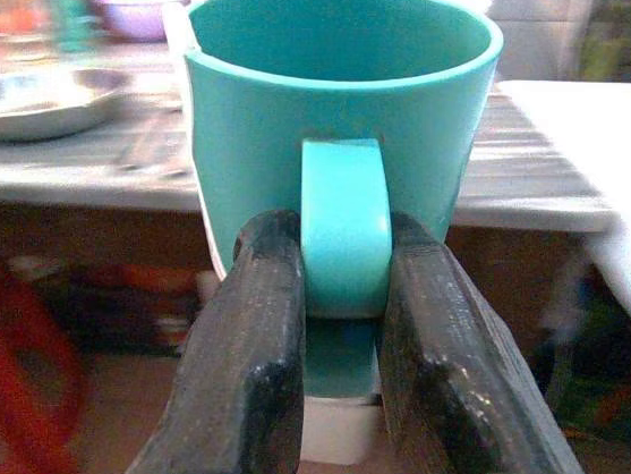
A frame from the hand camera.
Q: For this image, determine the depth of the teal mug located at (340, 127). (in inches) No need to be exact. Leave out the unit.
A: 3
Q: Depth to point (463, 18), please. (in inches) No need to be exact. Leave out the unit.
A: 5
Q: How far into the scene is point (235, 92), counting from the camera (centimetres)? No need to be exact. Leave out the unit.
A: 8
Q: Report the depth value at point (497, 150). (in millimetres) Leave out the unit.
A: 371
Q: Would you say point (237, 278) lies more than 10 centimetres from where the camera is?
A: no
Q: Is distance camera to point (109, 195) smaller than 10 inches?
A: no
